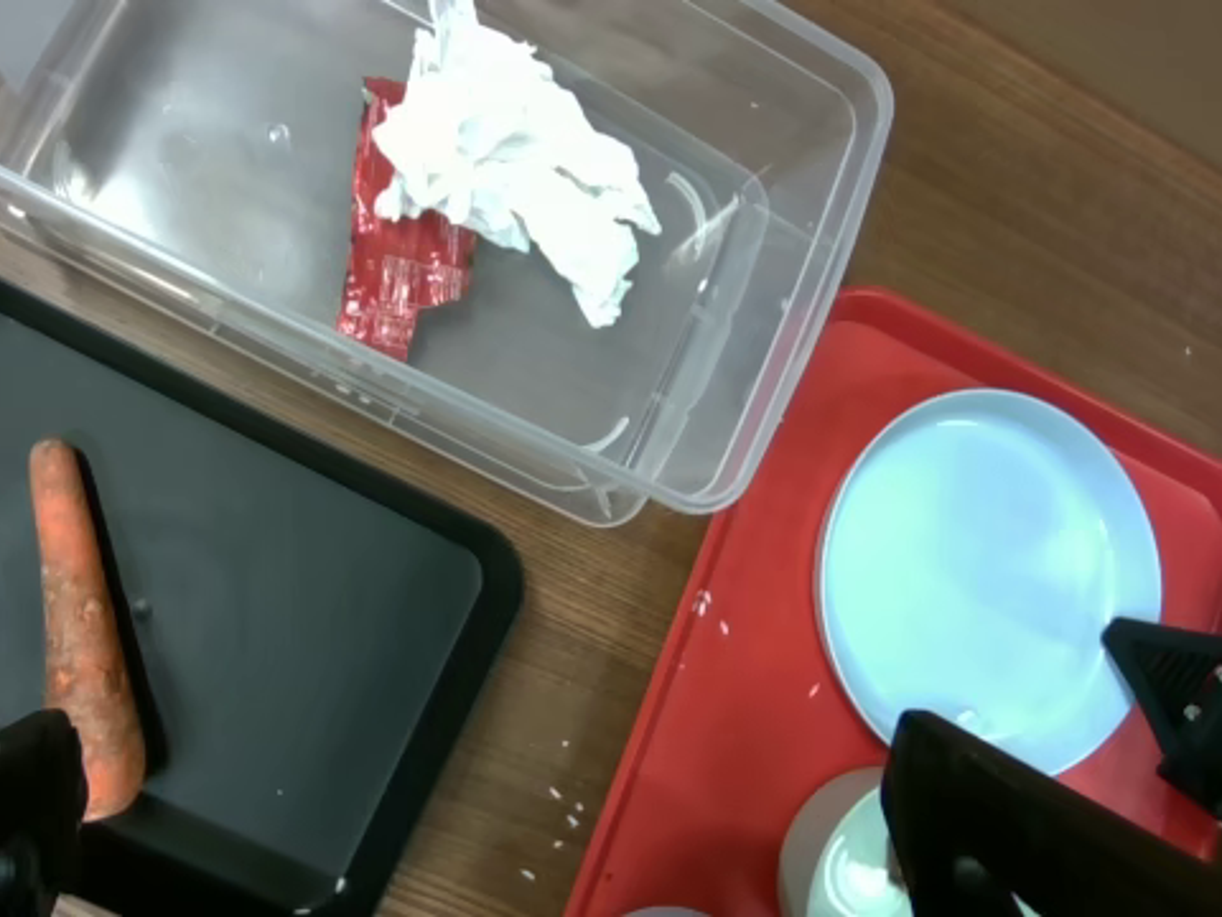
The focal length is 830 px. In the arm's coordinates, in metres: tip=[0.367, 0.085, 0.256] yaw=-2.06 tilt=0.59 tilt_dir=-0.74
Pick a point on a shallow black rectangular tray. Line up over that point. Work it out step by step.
Shallow black rectangular tray: pixel (322, 594)
Where the gripper would land: (386, 604)
Offset right in the image ≈ -0.027 m
Offset up in the image ≈ 0.005 m
Image right, in the arm's axes = (cos(yaw), sin(yaw)) = (cos(-2.06), sin(-2.06)) = (-0.470, -0.883)
Image up, in the arm's axes = (-sin(yaw), cos(yaw)) = (0.883, -0.470)
Move = offset right × image right + offset up × image up = -0.027 × (-0.470, -0.883) + 0.005 × (0.883, -0.470) = (0.017, 0.021) m
Target = tip + move = (0.367, 0.085) + (0.017, 0.021) = (0.384, 0.106) m
Distance to move = √(0.017² + 0.021²) = 0.027 m
Lined up already (within 0.02 m)? 0.027 ≥ 0.02, so no
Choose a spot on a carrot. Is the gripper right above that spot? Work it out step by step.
Carrot: pixel (90, 686)
Where the gripper would land: (386, 604)
Offset right in the image ≈ -0.112 m
Offset up in the image ≈ -0.029 m
Image right, in the arm's axes = (cos(yaw), sin(yaw)) = (cos(-2.06), sin(-2.06)) = (-0.470, -0.883)
Image up, in the arm's axes = (-sin(yaw), cos(yaw)) = (0.883, -0.470)
Move = offset right × image right + offset up × image up = -0.112 × (-0.470, -0.883) + (-0.029) × (0.883, -0.470) = (0.027, 0.113) m
Target = tip + move = (0.367, 0.085) + (0.027, 0.113) = (0.394, 0.198) m
Distance to move = √(0.027² + 0.113²) = 0.116 m
Lined up (within 0.02 m)? 0.116 ≥ 0.02, so no
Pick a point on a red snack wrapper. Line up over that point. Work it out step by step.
Red snack wrapper: pixel (413, 253)
Where the gripper would land: (386, 604)
Offset right in the image ≈ 0.006 m
Offset up in the image ≈ 0.148 m
Image right, in the arm's axes = (cos(yaw), sin(yaw)) = (cos(-2.06), sin(-2.06)) = (-0.470, -0.883)
Image up, in the arm's axes = (-sin(yaw), cos(yaw)) = (0.883, -0.470)
Move = offset right × image right + offset up × image up = 0.006 × (-0.470, -0.883) + 0.148 × (0.883, -0.470) = (0.128, -0.075) m
Target = tip + move = (0.367, 0.085) + (0.128, -0.075) = (0.495, 0.010) m
Distance to move = √(0.128² + (-0.075)²) = 0.148 m
Lined up already (within 0.02 m)? 0.148 ≥ 0.02, so no
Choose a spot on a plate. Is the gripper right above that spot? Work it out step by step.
Plate: pixel (989, 543)
Where the gripper would land: (386, 604)
Offset right in the image ≈ 0.293 m
Offset up in the image ≈ 0.030 m
Image right, in the arm's axes = (cos(yaw), sin(yaw)) = (cos(-2.06), sin(-2.06)) = (-0.470, -0.883)
Image up, in the arm's axes = (-sin(yaw), cos(yaw)) = (0.883, -0.470)
Move = offset right × image right + offset up × image up = 0.293 × (-0.470, -0.883) + 0.030 × (0.883, -0.470) = (-0.111, -0.273) m
Target = tip + move = (0.367, 0.085) + (-0.111, -0.273) = (0.256, -0.188) m
Distance to move = √((-0.111)² + (-0.273)²) = 0.295 m
Lined up (within 0.02 m)? 0.295 ≥ 0.02, so no
